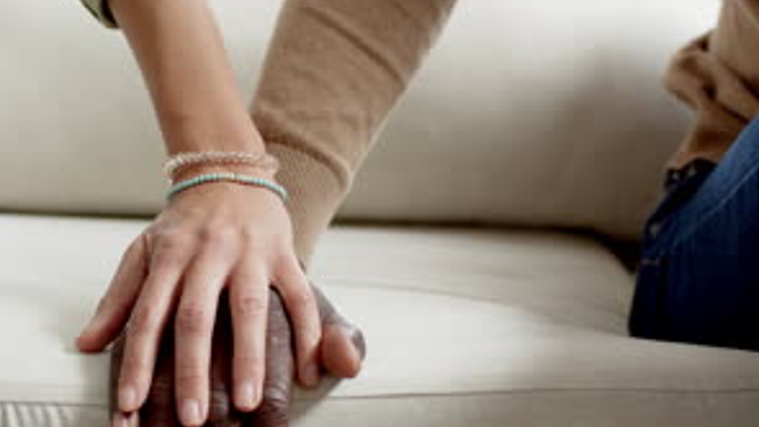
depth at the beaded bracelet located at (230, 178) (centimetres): 102.3
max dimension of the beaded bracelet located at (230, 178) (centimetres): 6.2
